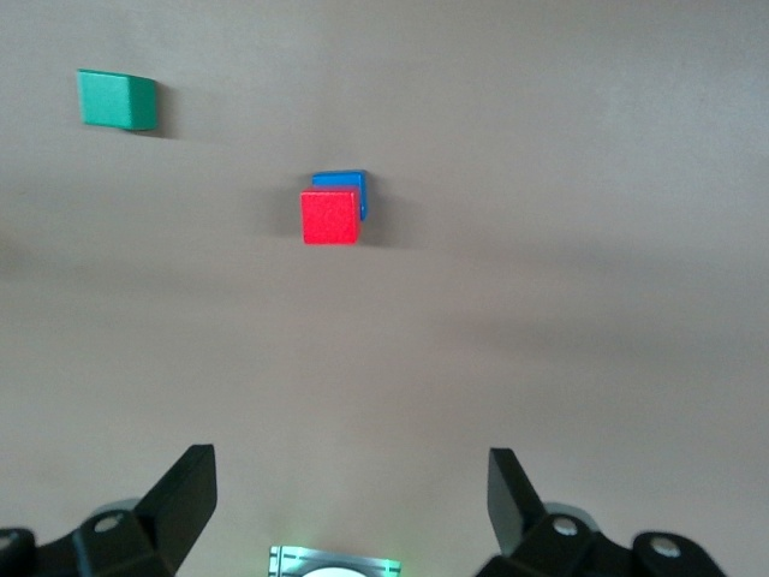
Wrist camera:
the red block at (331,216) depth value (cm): 42.6
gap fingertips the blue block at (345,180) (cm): 34.7
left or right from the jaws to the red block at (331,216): left
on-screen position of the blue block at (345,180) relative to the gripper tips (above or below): above
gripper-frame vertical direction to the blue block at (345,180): up
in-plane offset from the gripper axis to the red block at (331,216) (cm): 3.8 left, 9.6 up
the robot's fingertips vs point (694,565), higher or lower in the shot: higher
